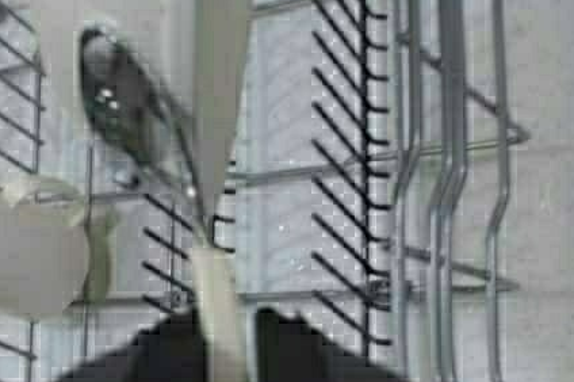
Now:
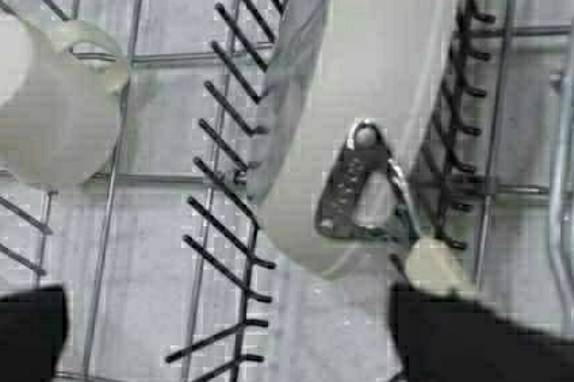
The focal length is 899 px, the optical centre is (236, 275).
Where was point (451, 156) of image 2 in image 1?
[366, 266]
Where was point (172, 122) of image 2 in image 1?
[134, 248]
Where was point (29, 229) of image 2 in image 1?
[16, 357]
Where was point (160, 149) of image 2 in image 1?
[127, 271]
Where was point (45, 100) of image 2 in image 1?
[11, 252]
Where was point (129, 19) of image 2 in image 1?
[84, 162]
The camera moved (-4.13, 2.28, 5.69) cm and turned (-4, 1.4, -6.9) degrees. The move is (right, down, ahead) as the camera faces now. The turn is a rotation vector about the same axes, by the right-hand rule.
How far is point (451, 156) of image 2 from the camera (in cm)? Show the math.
Match in image 1: (366, 266)
Lens distortion: small
Without the rotation = (366, 266) rotated by (4, -1.4, 6.9) degrees = (348, 218)
Disparity in x = 348 − 451 = -103 px
Pixels from centre = 348 − 236 = 112 px
Depth = (focal length × move right − pixels from centre × move ahead) / disparity = (899 × (-4.13) − 112 × 5.69) / (-103) = (-3712.87 − 637.28) / (-103) = -4350.15 / (-103) = 42.2 cm
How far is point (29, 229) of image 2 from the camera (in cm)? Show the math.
Match in image 1: (16, 357)
Lens distortion: small
Without the rotation = (16, 357) rotated by (4, -1.4, 6.9) degrees = (-11, 266)
Disparity in x = -11 − 29 = -40 px
Pixels from centre = -11 − 236 = -247 px
Depth = (focal length × move right − pixels from centre × move ahead) / disparity = (899 × (-4.13) − (-247) × 5.69) / (-40) = (-3712.87 − (-1405.43)) / (-40) = -2307.44 / (-40) = 57.7 cm
